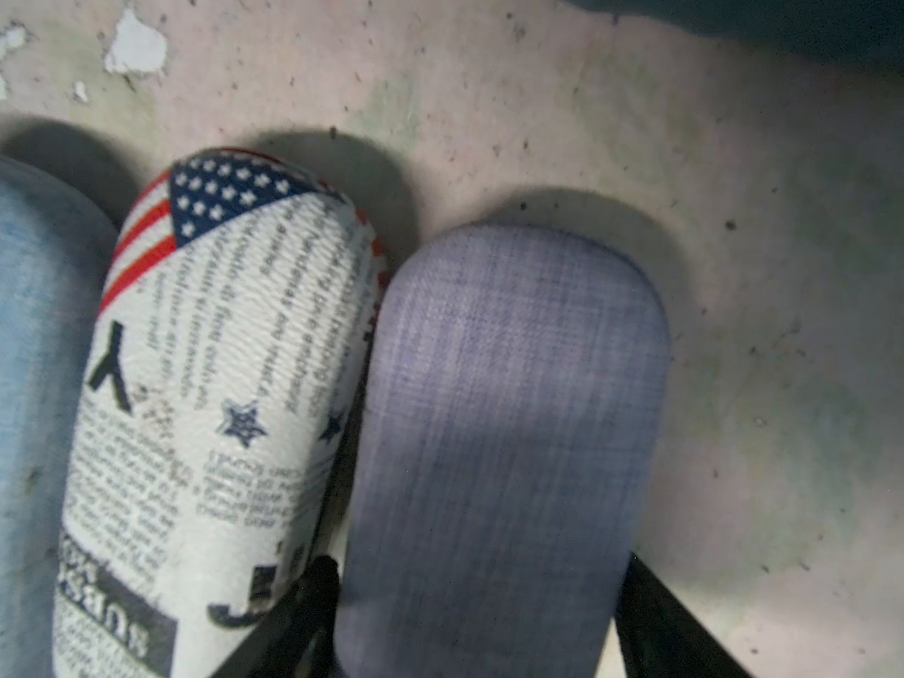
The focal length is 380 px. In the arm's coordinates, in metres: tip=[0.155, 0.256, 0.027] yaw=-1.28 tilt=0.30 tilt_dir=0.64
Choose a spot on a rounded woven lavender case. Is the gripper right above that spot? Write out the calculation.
Rounded woven lavender case: at (503, 411)
Spot straight below the gripper: (470, 524)
Error right in the picture ≈ 0.008 m
Error up in the picture ≈ 0.045 m
Picture right, in the arm's axes = (cos(yaw), sin(yaw)) = (cos(-1.28), sin(-1.28)) = (0.287, -0.958)
Picture up, in the arm's axes = (-sin(yaw), cos(yaw)) = (0.958, 0.287)
Move = error right × picture right + error up × picture up = 0.008 × (0.287, -0.958) + 0.045 × (0.958, 0.287) = (0.045, 0.005) m
Goal = tip + move = (0.155, 0.256) + (0.045, 0.005) = (0.200, 0.261) m
Length of the move = √(0.045² + 0.005²) = 0.045 m
Lined up (within 0.02 m)? 0.045 ≥ 0.02, so no
